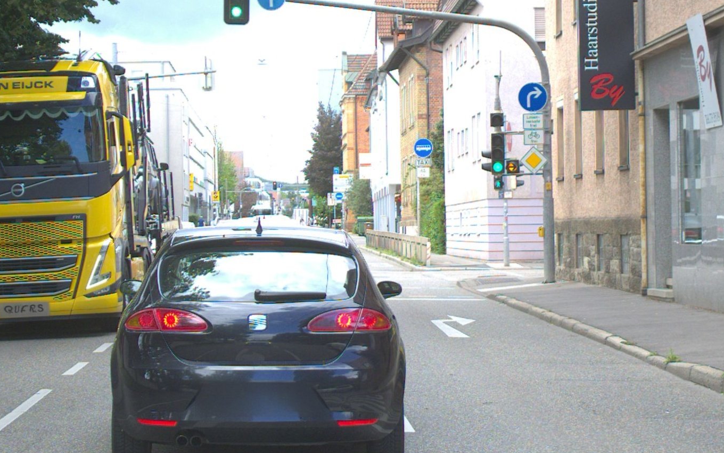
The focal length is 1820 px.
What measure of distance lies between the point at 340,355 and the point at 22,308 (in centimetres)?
1419

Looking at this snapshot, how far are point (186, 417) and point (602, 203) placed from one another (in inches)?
1013

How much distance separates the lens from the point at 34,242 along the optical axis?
23.8m

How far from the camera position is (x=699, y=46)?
2632 centimetres

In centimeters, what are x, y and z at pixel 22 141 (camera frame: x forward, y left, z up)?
(2587, 484, 120)

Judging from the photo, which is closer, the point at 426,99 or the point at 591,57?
the point at 591,57

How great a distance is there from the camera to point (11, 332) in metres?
25.6

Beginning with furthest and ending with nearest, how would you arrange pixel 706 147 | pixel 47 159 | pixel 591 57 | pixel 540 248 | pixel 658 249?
pixel 540 248 → pixel 591 57 → pixel 658 249 → pixel 706 147 → pixel 47 159

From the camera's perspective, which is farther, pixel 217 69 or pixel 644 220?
pixel 217 69

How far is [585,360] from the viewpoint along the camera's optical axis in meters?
20.1

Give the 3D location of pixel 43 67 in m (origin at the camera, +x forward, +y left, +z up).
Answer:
(27.80, 4.87, 2.42)

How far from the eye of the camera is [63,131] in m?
26.0

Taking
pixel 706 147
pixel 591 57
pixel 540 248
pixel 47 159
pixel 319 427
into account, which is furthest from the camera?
pixel 540 248

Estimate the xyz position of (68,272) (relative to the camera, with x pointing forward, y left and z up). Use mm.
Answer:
(23793, 3836, -596)

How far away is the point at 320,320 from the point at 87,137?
53.9ft

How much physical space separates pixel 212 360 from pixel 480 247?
161 feet

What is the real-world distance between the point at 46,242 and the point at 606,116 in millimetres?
13908

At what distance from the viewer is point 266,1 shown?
36.4 meters

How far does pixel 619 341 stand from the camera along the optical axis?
72.1 feet

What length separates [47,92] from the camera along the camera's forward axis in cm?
2401

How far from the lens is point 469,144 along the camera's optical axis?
205 feet

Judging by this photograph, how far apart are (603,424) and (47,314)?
38.0 ft

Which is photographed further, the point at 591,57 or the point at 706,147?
the point at 591,57
